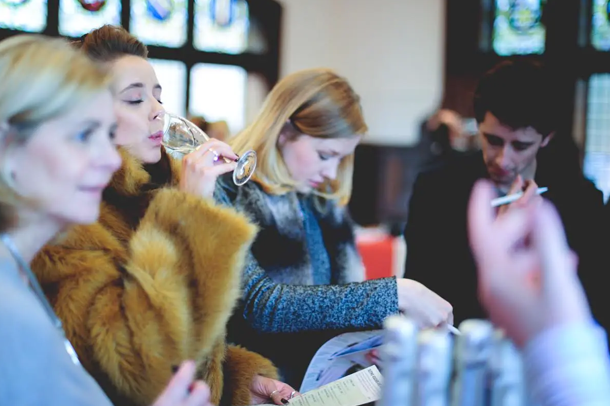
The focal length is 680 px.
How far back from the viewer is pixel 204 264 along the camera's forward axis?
1278mm

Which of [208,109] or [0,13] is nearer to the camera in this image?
[0,13]

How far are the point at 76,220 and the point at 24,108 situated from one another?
0.18 metres

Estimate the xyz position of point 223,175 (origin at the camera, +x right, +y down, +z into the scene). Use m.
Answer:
(-0.22, -0.08, 1.88)

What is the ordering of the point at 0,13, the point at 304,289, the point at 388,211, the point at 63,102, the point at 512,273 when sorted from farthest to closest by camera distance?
the point at 388,211 > the point at 0,13 > the point at 304,289 > the point at 63,102 > the point at 512,273

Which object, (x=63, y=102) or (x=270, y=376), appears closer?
(x=63, y=102)

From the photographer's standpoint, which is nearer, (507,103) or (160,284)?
(160,284)

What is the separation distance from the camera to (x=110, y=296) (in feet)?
4.04

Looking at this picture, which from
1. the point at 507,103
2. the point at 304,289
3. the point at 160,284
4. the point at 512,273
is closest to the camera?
the point at 512,273

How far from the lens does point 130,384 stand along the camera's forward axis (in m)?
1.19

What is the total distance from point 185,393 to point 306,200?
112 cm

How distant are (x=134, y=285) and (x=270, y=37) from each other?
638 centimetres

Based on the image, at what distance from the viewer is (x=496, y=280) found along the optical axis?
2.57 feet

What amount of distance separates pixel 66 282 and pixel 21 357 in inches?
11.7

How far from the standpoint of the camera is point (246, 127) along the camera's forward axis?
2.09 meters

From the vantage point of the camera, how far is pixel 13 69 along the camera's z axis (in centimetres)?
99

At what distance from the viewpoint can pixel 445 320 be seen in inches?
57.3

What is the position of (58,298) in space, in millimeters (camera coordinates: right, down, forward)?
(-444, 171, 1220)

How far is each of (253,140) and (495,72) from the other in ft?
2.88

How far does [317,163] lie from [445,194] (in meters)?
0.53

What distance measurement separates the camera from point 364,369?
1.50 m

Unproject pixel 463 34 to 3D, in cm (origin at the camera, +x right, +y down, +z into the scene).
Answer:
(156, -166, 679)

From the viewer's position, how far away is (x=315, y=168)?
199 cm
